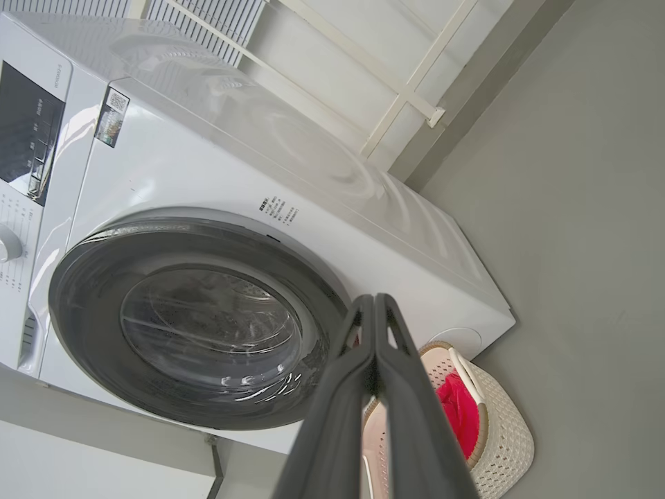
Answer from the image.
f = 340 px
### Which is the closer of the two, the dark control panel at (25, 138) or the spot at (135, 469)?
It's the dark control panel at (25, 138).

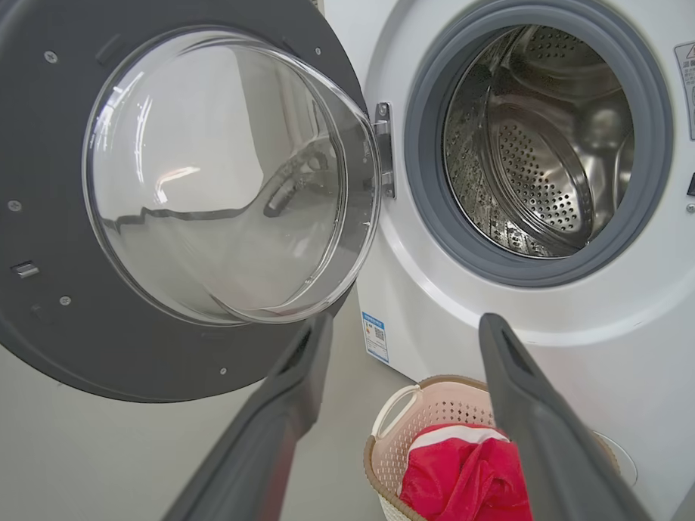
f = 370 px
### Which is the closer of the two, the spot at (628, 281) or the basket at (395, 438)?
It's the spot at (628, 281).

